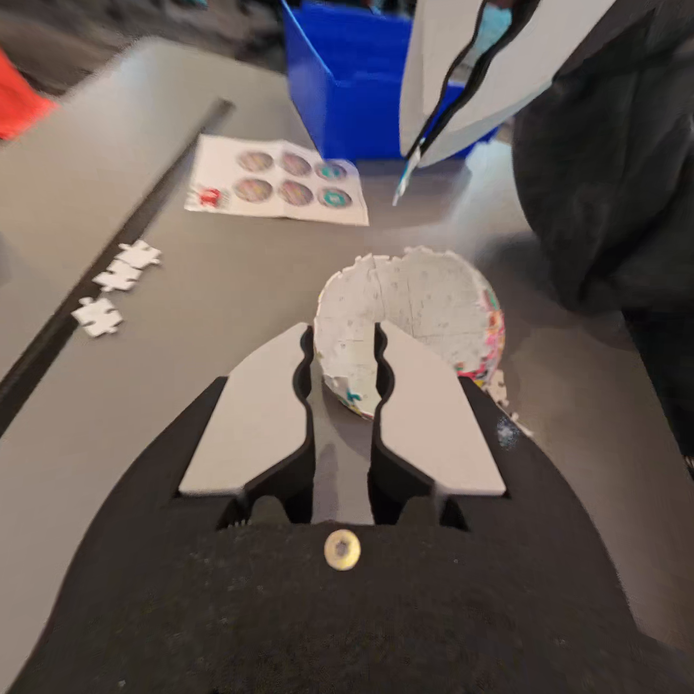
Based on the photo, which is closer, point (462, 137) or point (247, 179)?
point (462, 137)

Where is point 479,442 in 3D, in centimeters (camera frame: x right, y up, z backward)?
(3.3, -2.4, -7.2)

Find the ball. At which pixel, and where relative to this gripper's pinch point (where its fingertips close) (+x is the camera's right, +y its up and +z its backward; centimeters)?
(409, 319), offset (4.4, 1.0, -5.8)

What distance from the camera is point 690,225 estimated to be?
0.827ft

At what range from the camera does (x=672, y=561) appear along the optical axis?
244mm

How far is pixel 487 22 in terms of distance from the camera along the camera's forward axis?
156.1 cm

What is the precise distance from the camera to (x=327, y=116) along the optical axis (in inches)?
14.16

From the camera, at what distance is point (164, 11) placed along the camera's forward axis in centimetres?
199.3

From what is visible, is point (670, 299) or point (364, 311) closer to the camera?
point (364, 311)

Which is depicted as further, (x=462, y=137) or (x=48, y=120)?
(x=48, y=120)

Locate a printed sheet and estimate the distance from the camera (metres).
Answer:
(278,184), 0.370 metres

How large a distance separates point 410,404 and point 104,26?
9.635 feet

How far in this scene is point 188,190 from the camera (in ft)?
1.10

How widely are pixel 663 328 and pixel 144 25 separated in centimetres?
300.7

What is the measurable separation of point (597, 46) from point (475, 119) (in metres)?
0.04

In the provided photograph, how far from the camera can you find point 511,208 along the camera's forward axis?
0.45 meters

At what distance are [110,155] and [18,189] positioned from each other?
9.6cm

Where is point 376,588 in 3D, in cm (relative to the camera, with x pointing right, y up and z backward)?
(0.5, -3.7, -4.5)

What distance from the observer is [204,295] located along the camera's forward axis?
0.902ft
